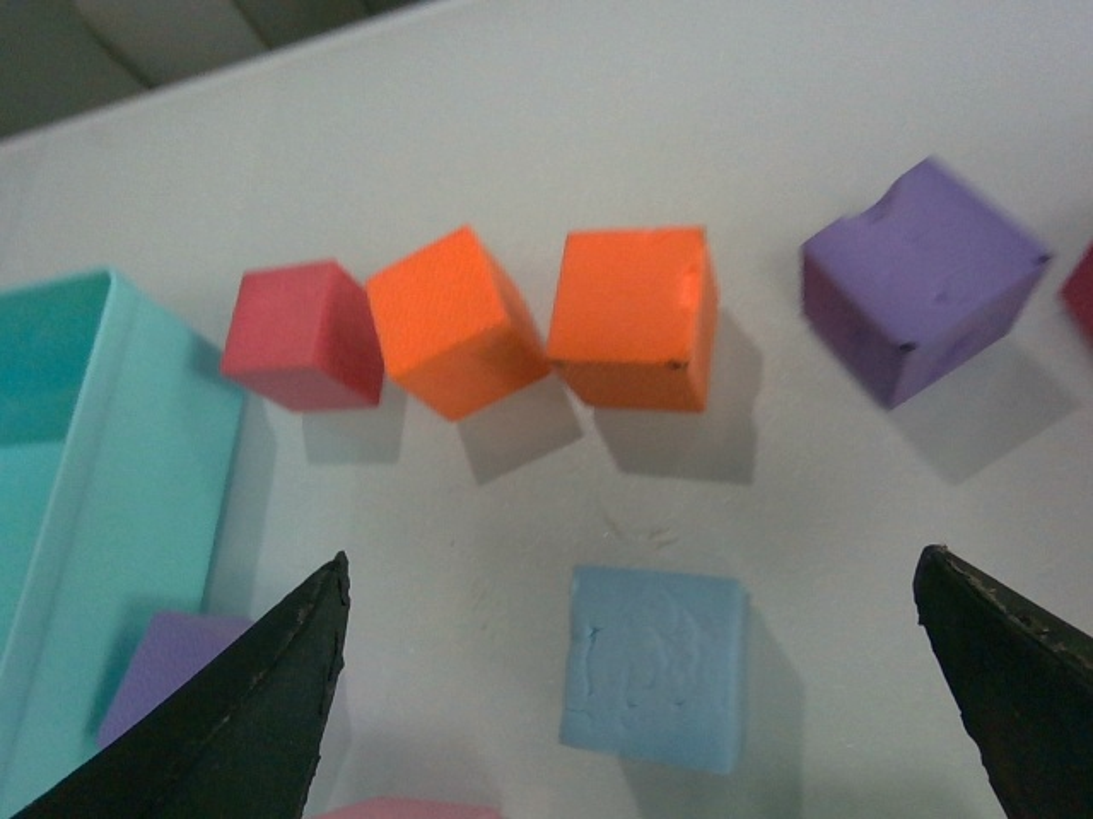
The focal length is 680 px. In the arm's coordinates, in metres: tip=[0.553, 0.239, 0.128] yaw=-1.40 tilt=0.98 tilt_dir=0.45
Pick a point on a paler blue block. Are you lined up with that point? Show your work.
Paler blue block: at (654, 674)
Spot straight below the gripper: (727, 645)
Offset right in the picture: about -0.025 m
Offset up in the picture: about -0.009 m
Picture right, in the arm's axes = (cos(yaw), sin(yaw)) = (cos(-1.40), sin(-1.40)) = (0.170, -0.985)
Picture up, in the arm's axes = (-sin(yaw), cos(yaw)) = (0.985, 0.170)
Move = offset right * picture right + offset up * picture up = -0.025 * (0.170, -0.985) + (-0.009) * (0.985, 0.170) = (-0.013, 0.023) m
Target = tip + move = (0.553, 0.239) + (-0.013, 0.023) = (0.540, 0.262) m
Length of the move = sqrt((-0.013)^2 + 0.023^2) = 0.026 m
Lined up (within 0.02 m)? 0.026 >= 0.02, so no
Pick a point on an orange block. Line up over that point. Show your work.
Orange block: at (461, 345)
Spot straight below the gripper: (727, 645)
Offset right in the picture: about -0.104 m
Offset up in the picture: about 0.128 m
Picture right, in the arm's axes = (cos(yaw), sin(yaw)) = (cos(-1.40), sin(-1.40)) = (0.170, -0.985)
Picture up, in the arm's axes = (-sin(yaw), cos(yaw)) = (0.985, 0.170)
Move = offset right * picture right + offset up * picture up = -0.104 * (0.170, -0.985) + 0.128 * (0.985, 0.170) = (0.108, 0.124) m
Target = tip + move = (0.553, 0.239) + (0.108, 0.124) = (0.661, 0.363) m
Length of the move = sqrt(0.108^2 + 0.124^2) = 0.164 m
Lined up to begin with (within 0.02 m)? 0.164 >= 0.02, so no
